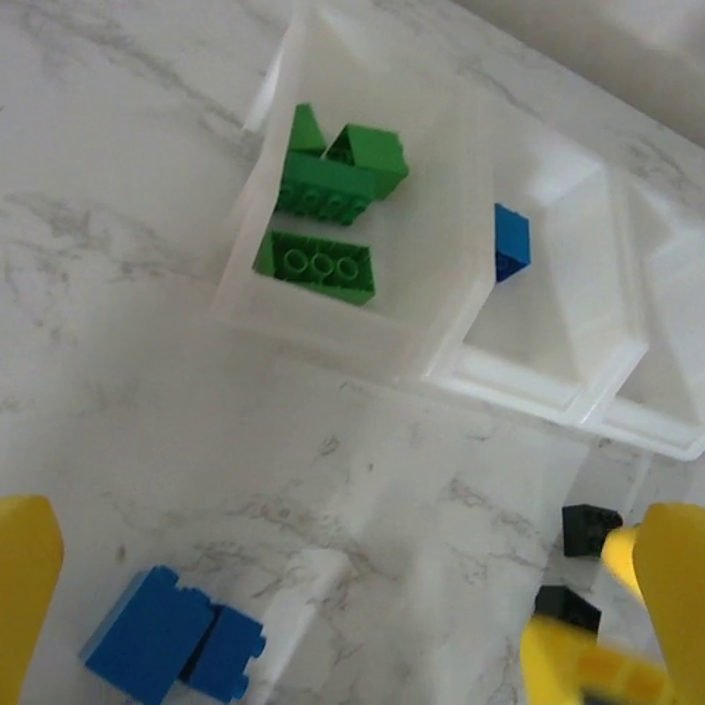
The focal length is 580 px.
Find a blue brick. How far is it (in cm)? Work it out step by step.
Location: (511, 228)
Opposite edges: (512, 210), (512, 275)
Size in the image = 275 - 210 = 65 px
Physical size ≈ 4.5 cm
Depth = focal length * physical size / size in the image = 580 * 4.5 / 65 = 40.2 cm
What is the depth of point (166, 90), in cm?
34.1
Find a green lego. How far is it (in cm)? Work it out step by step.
Location: (322, 190)
Opposite edges: (320, 219), (333, 161)
Size in the image = sqrt((333 - 320)^2 + (219 - 161)^2) = 59 px
Physical size ≈ 3.4 cm
Depth = focal length * physical size / size in the image = 580 * 3.4 / 59 = 33.4 cm
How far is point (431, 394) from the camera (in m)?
0.358
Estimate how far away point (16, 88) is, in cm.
29.7
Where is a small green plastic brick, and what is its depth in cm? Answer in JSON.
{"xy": [329, 268], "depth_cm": 32.4}
